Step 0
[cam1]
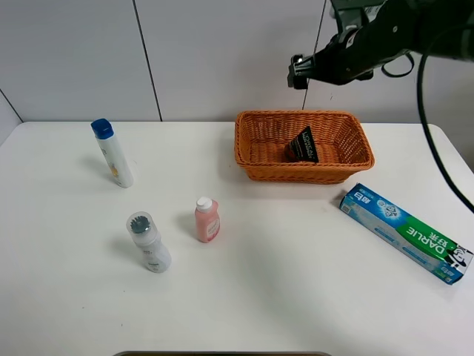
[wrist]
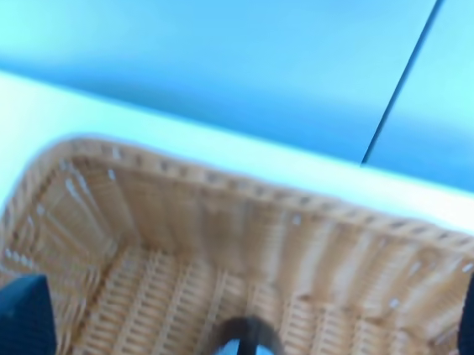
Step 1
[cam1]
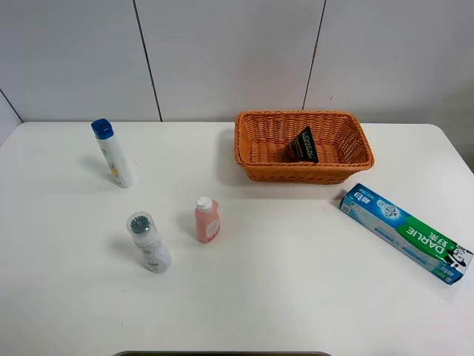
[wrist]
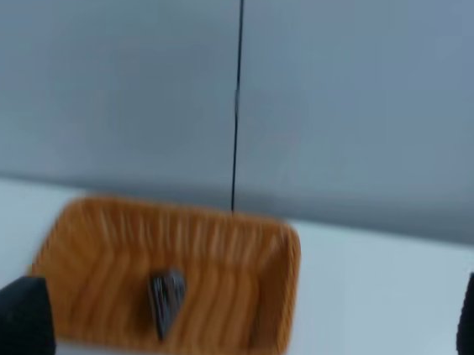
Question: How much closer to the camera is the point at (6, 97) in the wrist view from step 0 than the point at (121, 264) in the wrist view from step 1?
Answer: 0.265m

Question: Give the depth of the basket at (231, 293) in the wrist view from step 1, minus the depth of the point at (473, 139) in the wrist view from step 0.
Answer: 0.287m

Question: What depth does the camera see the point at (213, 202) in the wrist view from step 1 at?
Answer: around 0.764m

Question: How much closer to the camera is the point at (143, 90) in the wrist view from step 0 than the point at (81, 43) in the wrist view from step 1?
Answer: 0.174m

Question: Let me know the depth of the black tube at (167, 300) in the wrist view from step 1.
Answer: around 0.537m

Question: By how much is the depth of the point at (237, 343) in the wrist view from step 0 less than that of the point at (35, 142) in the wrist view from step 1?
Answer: 0.443m

